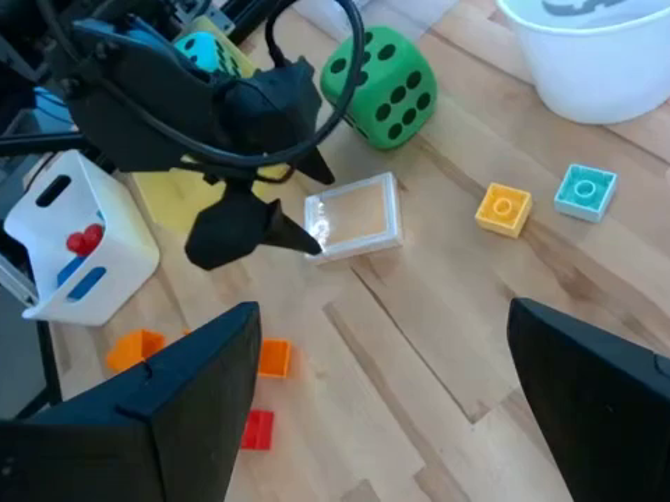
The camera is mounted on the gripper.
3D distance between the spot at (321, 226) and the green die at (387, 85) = 13.6cm
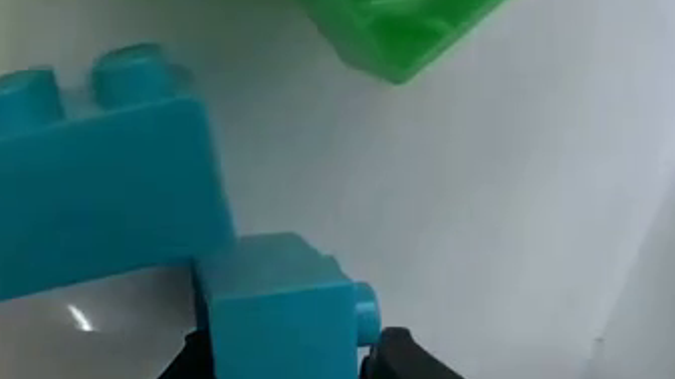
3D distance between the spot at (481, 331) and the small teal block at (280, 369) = 6.1cm
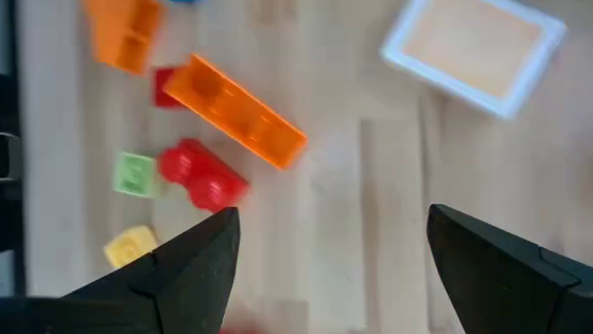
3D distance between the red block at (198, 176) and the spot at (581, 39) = 27.2cm
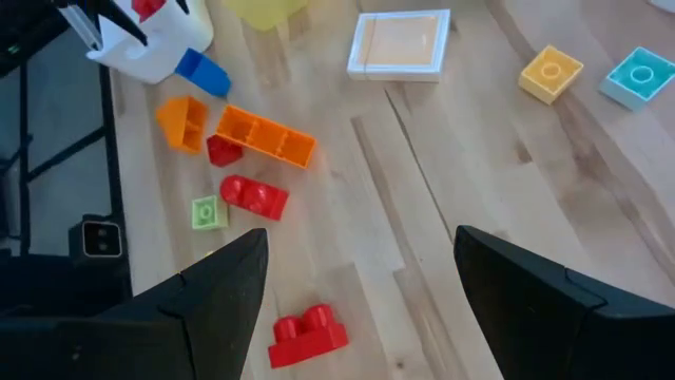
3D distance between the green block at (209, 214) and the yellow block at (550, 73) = 34.0cm
